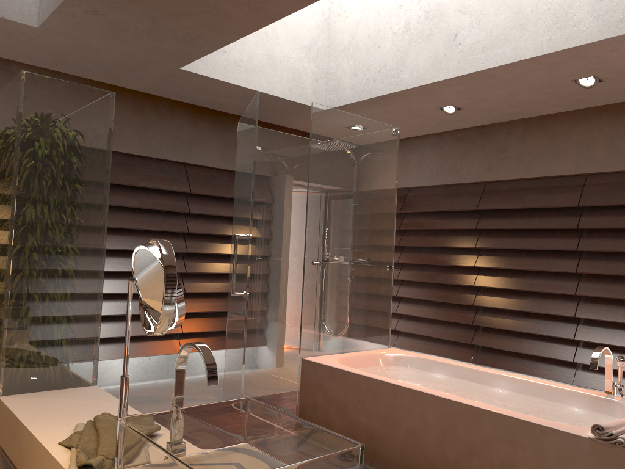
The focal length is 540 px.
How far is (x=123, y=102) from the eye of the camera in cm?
479

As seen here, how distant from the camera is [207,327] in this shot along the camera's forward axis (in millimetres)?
5275

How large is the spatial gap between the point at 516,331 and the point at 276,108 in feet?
9.87

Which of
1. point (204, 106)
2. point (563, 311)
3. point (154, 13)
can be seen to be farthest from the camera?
point (204, 106)

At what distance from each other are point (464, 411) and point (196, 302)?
321 centimetres

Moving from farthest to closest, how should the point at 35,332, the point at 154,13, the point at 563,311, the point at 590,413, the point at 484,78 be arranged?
the point at 563,311 → the point at 484,78 → the point at 154,13 → the point at 590,413 → the point at 35,332

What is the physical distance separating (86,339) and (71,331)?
7 centimetres

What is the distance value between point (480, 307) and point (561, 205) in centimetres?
128

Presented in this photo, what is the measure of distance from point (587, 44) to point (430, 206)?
2776mm

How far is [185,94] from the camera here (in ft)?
15.3

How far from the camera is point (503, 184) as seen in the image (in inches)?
210

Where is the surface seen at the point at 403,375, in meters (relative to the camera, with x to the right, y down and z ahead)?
(0.60, 0.93, 3.57)

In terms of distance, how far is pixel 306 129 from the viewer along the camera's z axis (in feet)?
18.7

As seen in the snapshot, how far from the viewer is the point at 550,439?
230 cm

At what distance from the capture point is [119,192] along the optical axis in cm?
475

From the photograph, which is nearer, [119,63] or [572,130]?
[119,63]

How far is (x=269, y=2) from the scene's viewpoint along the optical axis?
286cm

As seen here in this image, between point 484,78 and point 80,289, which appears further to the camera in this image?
point 484,78

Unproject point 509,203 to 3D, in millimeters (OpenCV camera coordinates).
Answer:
(1868, -292, 5136)

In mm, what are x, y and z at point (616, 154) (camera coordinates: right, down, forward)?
(2525, -661, 4492)

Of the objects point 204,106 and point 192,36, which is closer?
point 192,36

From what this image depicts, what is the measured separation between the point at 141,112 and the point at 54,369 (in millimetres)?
3296

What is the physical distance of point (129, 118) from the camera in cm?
482
